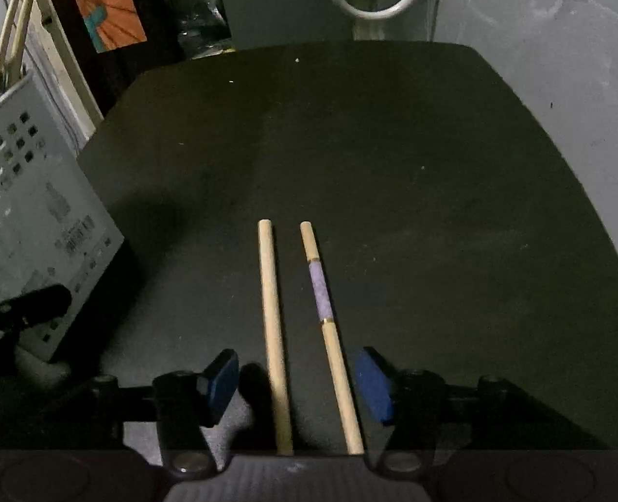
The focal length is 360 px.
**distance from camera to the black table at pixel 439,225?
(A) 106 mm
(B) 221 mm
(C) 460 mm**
B

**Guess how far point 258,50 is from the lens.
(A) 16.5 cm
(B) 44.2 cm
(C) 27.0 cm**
B

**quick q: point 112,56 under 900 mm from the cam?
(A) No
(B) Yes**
A

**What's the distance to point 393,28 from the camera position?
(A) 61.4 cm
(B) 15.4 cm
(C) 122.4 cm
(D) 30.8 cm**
A

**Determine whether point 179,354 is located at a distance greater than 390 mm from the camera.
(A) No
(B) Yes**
A

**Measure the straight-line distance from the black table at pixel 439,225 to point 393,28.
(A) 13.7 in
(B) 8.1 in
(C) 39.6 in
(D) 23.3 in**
D

